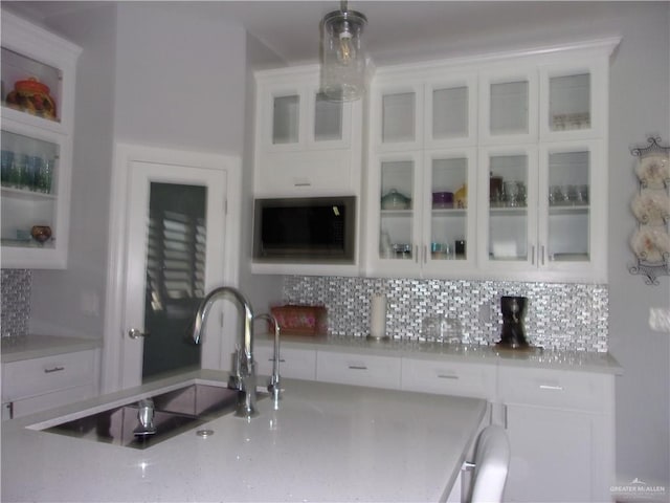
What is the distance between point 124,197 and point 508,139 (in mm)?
2178

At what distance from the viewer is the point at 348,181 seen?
3018 mm

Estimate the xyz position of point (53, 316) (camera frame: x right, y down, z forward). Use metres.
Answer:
(-1.66, 0.39, 2.97)

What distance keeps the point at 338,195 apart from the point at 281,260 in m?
0.54

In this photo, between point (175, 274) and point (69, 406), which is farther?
point (175, 274)

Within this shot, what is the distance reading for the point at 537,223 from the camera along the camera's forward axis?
2.78 metres

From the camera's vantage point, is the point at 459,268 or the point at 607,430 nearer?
the point at 607,430

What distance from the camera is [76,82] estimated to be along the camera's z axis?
2955 mm

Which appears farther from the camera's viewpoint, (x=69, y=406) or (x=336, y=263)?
(x=336, y=263)

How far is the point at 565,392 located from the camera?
7.92ft

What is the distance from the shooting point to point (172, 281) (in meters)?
2.90

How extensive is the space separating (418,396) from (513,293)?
1.68m

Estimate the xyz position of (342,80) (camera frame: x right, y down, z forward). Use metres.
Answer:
(0.03, -0.59, 1.75)

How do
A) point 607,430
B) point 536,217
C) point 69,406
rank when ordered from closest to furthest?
1. point 69,406
2. point 607,430
3. point 536,217

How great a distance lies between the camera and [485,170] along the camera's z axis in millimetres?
2889

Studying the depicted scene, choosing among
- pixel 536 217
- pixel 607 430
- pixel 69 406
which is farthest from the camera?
pixel 536 217

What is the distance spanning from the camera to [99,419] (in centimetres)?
138

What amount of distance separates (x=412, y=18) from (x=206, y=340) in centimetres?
225

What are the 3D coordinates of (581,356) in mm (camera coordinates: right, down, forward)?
(1321, 564, 2697)

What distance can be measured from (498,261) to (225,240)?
1594 millimetres

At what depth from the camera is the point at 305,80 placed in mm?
3156

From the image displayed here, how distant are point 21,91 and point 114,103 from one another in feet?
1.65

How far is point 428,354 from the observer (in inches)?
105
